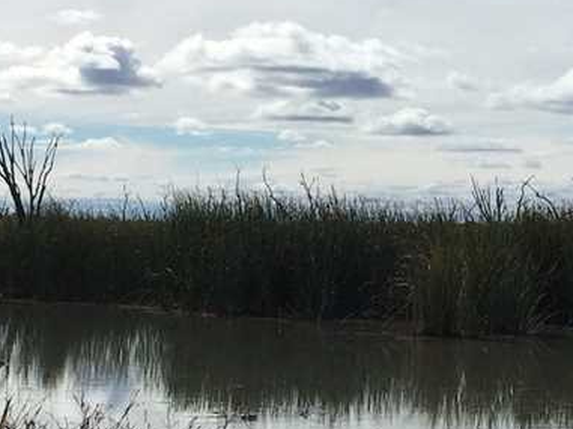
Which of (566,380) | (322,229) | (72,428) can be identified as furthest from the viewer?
(322,229)

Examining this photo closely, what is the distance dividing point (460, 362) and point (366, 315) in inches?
135

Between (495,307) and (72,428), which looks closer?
(72,428)

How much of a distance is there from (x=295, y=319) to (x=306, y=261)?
65 centimetres

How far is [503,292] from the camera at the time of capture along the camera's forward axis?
44.2ft

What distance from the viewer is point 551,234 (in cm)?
1477

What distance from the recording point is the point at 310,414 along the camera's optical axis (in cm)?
870

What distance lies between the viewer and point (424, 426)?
27.4ft

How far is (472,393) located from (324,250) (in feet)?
17.3

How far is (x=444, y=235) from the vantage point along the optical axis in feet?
48.3

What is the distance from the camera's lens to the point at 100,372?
10616mm

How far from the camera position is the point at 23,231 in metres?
17.8

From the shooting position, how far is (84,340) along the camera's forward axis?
12918mm

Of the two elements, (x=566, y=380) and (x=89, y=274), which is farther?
(x=89, y=274)

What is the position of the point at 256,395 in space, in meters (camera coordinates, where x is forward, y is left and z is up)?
(9.46, 0.21, -1.25)

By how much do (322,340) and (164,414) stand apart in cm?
464

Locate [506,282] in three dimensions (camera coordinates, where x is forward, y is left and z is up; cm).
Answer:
(1341, -216, -67)

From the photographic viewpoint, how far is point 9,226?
18.0 metres

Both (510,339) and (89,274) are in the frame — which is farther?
(89,274)

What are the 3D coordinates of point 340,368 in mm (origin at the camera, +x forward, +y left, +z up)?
(11092, -440, -1246)

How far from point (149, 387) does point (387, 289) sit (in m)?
5.64

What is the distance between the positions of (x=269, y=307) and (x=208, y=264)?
88 cm

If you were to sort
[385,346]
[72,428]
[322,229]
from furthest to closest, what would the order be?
[322,229]
[385,346]
[72,428]
